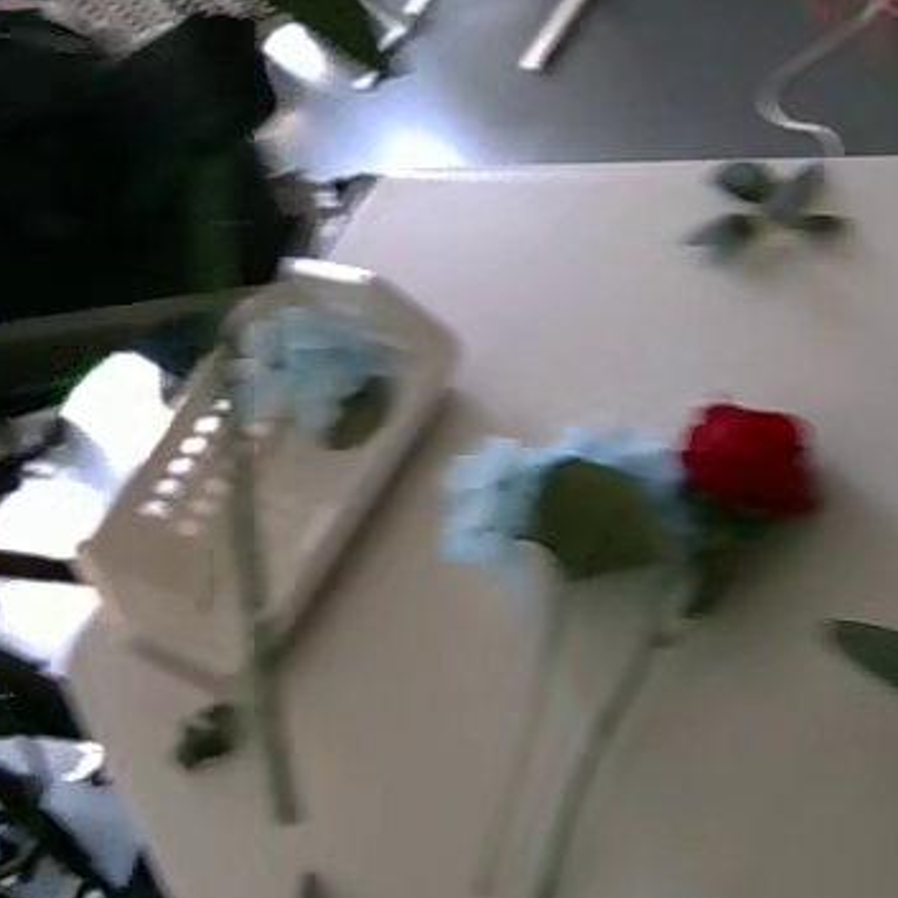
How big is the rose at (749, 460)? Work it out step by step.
Actual span ≈ 6.8 cm
Edge pixels: (683, 460), (807, 460)
Span in the image = 807 - 683 = 124 px
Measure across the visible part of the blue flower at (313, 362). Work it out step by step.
Actual span ≈ 11.0 cm
Edge pixels: (297, 426), (327, 312)
Span in the image = sqrt((327 - 297)^2 + (426 - 312)^2) = 118 px
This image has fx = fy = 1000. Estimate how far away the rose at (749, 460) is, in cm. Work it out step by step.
Distance from the camera = focal length * actual span / span in the image = 1000 * 6.8 / 124 = 54.8 cm
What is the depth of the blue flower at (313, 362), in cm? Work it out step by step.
Distance from the camera = focal length * actual span / span in the image = 1000 * 11.0 / 118 = 93.2 cm
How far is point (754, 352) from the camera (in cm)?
65.7
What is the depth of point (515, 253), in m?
0.927
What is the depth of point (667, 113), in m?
2.252
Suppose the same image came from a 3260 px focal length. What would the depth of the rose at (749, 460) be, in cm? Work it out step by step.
Distance from the camera = focal length * actual span / span in the image = 3260 * 6.8 / 124 = 178.8 cm
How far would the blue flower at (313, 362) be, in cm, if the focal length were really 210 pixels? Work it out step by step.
Distance from the camera = focal length * actual span / span in the image = 210 * 11.0 / 118 = 19.6 cm
